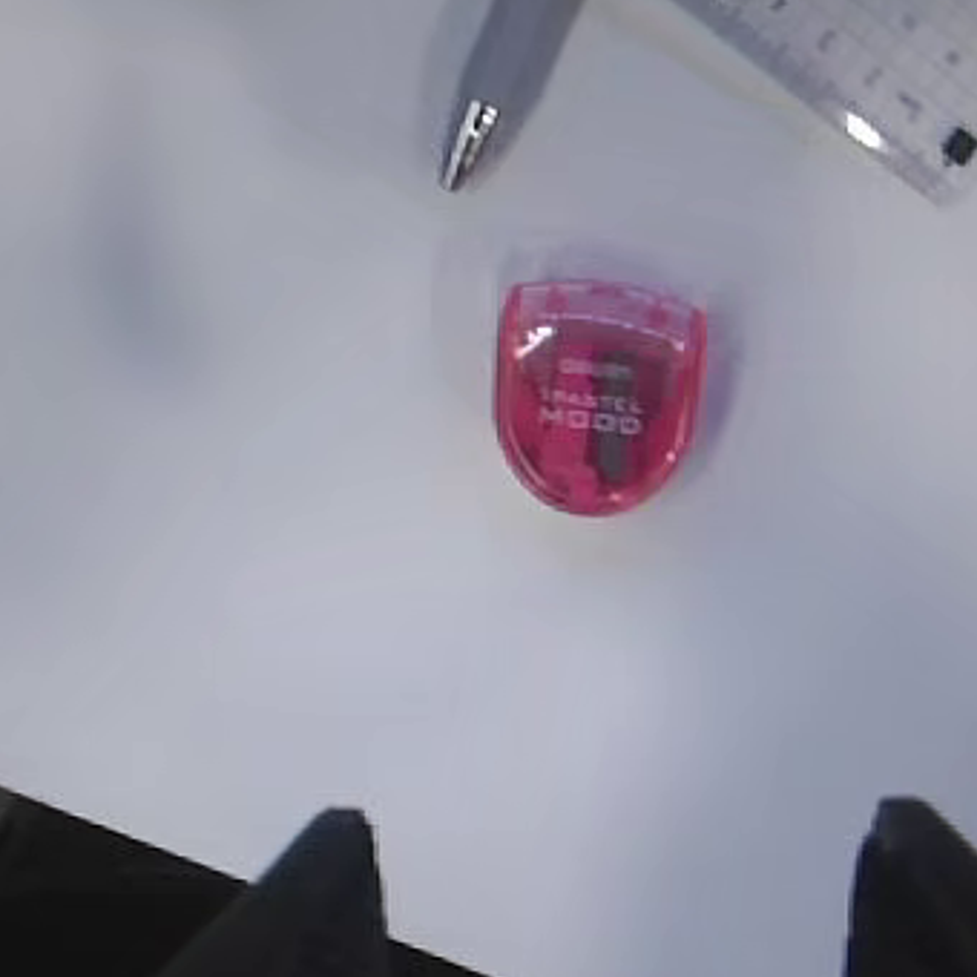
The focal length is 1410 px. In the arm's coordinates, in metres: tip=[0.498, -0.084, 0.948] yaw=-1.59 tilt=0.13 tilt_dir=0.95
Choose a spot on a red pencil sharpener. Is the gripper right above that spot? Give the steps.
Red pencil sharpener: at (599, 380)
Spot straight below the gripper: (676, 429)
Offset right in the picture ≈ -0.013 m
Offset up in the picture ≈ 0.008 m
Picture right, in the arm's axes = (cos(yaw), sin(yaw)) = (cos(-1.59), sin(-1.59)) = (-0.019, -1.000)
Picture up, in the arm's axes = (-sin(yaw), cos(yaw)) = (1.000, -0.019)
Move = offset right × picture right + offset up × picture up = -0.013 × (-0.019, -1.000) + 0.008 × (1.000, -0.019) = (0.008, 0.013) m
New position = tip + move = (0.498, -0.084) + (0.008, 0.013) = (0.506, -0.071) m
Distance to move = √(0.008² + 0.013²) = 0.015 m
Lined up (within 0.02 m)? 0.015 < 0.02, so yes
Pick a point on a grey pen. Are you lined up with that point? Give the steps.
Grey pen: at (535, 12)
Spot straight below the gripper: (676, 429)
Offset right in the picture ≈ -0.026 m
Offset up in the picture ≈ 0.068 m
Picture right, in the arm's axes = (cos(yaw), sin(yaw)) = (cos(-1.59), sin(-1.59)) = (-0.019, -1.000)
Picture up, in the arm's axes = (-sin(yaw), cos(yaw)) = (1.000, -0.019)
Move = offset right × picture right + offset up × picture up = -0.026 × (-0.019, -1.000) + 0.068 × (1.000, -0.019) = (0.068, 0.025) m
New position = tip + move = (0.498, -0.084) + (0.068, 0.025) = (0.566, -0.059) m
Distance to move = √(0.068² + 0.025²) = 0.072 m
Lined up (within 0.02 m)? 0.072 ≥ 0.02, so no
